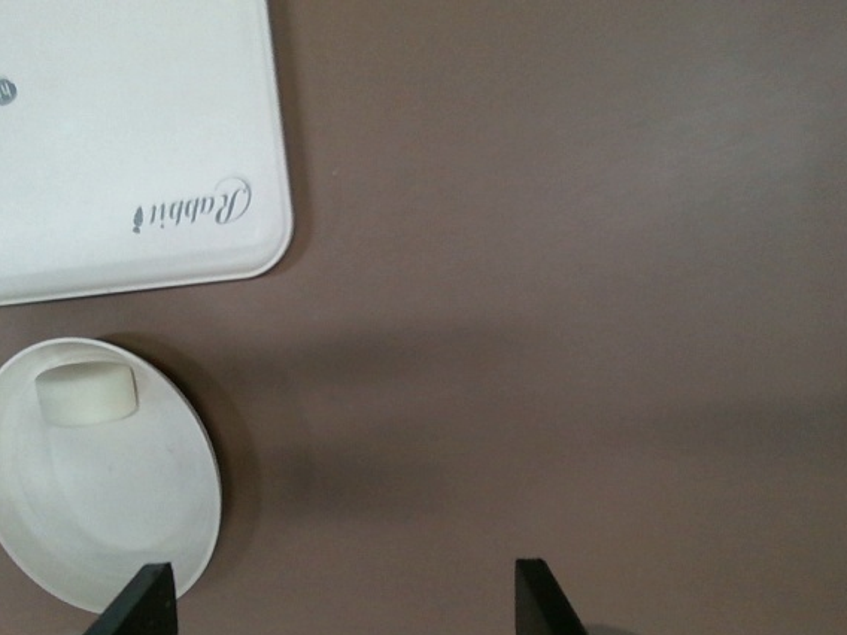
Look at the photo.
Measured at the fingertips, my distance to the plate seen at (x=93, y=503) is 31.5 cm.
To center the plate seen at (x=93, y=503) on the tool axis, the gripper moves 19.3 cm to the left and 7.0 cm down.
